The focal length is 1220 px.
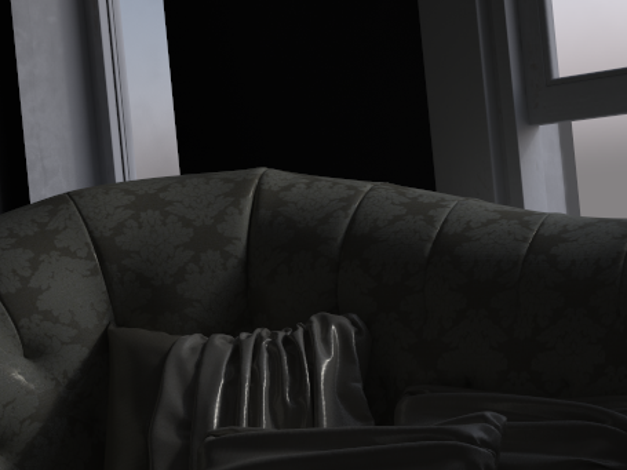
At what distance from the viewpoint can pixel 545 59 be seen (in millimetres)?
2846

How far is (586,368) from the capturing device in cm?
207

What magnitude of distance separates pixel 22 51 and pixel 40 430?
2.40 metres

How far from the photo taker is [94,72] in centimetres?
467

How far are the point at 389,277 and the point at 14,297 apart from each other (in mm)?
712

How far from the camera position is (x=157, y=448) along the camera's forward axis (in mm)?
2203

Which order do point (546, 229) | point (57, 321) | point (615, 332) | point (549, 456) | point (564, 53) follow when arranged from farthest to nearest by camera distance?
point (564, 53) → point (57, 321) → point (546, 229) → point (615, 332) → point (549, 456)

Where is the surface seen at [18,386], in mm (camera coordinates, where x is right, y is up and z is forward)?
(-543, -281, 2376)

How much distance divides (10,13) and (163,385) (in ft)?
8.43

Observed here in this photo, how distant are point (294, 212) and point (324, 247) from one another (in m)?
0.12

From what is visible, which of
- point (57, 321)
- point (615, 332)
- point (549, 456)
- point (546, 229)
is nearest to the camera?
point (549, 456)

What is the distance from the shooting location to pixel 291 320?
2.50 meters

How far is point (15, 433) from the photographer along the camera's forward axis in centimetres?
236

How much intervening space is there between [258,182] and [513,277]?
67 centimetres

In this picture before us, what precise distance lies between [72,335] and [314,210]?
536 millimetres

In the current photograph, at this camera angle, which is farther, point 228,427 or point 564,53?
point 564,53

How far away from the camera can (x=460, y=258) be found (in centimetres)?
232

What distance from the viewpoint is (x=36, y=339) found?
242cm

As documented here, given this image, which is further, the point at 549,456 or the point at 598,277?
the point at 598,277

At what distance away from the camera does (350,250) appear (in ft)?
8.09

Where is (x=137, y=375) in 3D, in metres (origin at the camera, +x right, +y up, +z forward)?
(-0.32, -0.26, 2.34)

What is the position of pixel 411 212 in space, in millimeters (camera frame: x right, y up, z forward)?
(198, 45, 2472)

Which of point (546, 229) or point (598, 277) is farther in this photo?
point (546, 229)
